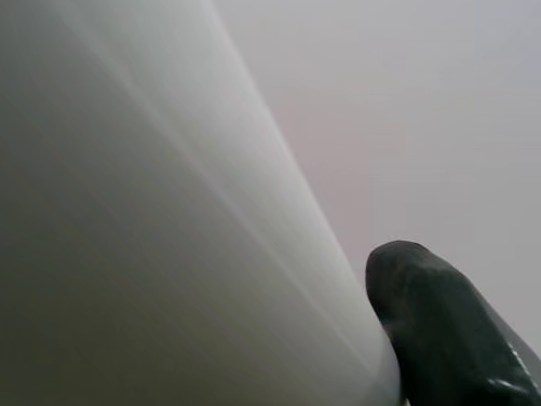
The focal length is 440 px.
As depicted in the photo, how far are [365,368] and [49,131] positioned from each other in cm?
5.6

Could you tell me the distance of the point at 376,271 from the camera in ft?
0.279

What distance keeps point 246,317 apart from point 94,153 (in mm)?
33

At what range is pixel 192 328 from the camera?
0.209ft

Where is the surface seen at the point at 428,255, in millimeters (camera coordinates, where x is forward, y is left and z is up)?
(81, -29, -10)

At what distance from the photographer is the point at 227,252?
0.063 metres

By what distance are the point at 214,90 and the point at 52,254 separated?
0.030 m

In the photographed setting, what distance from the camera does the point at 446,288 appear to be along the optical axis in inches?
2.74

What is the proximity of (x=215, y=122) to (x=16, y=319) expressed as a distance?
0.117ft

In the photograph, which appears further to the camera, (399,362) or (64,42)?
(399,362)

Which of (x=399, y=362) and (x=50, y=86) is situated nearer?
(x=50, y=86)

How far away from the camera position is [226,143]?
2.43 inches

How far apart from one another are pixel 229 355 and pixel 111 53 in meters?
0.046

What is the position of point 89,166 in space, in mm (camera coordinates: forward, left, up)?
(53, 22, 4)

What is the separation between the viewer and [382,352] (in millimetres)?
71

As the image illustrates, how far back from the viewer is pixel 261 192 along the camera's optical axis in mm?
66

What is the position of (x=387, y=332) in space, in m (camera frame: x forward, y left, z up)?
(0.075, -0.020, -0.022)

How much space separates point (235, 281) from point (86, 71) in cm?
3.5

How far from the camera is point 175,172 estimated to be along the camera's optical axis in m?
0.058

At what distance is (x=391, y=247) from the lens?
0.087 metres
